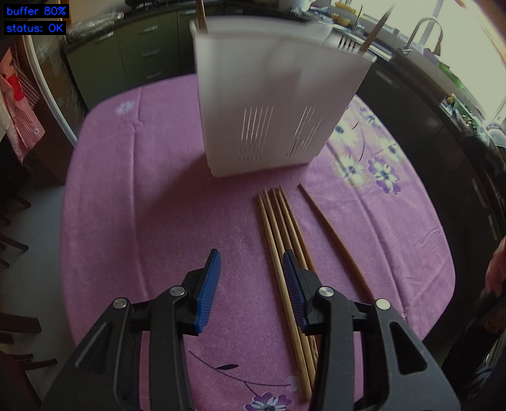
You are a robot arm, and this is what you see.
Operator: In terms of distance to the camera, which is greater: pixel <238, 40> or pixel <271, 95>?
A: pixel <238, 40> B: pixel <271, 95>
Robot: B
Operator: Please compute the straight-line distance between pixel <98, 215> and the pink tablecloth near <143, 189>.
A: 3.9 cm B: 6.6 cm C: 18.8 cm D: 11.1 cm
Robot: B
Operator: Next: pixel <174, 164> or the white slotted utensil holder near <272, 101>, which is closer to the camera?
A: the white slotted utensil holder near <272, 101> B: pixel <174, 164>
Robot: A
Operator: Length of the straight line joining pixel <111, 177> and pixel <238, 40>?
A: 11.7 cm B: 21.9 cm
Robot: B
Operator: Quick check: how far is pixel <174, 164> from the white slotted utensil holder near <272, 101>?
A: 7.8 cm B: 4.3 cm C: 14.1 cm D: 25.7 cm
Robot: C
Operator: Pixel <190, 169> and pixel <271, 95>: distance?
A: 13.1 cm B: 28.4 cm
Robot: A
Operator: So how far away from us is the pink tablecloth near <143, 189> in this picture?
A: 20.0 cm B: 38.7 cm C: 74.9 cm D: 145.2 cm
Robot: A
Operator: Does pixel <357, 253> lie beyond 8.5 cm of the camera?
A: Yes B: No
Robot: A
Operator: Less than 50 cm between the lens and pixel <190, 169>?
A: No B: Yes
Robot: B
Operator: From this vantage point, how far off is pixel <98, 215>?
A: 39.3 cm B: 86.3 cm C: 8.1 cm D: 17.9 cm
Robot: D
